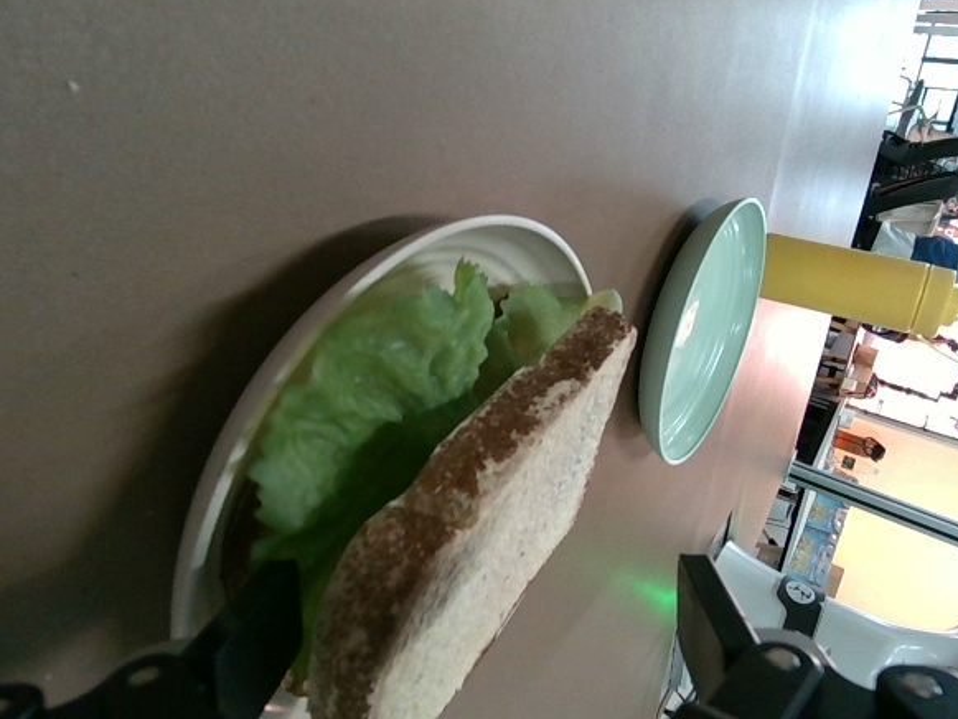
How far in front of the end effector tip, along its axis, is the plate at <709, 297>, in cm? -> 34.6cm
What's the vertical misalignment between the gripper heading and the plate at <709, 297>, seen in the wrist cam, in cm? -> 5.8cm up
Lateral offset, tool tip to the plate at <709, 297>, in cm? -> 14.9cm right
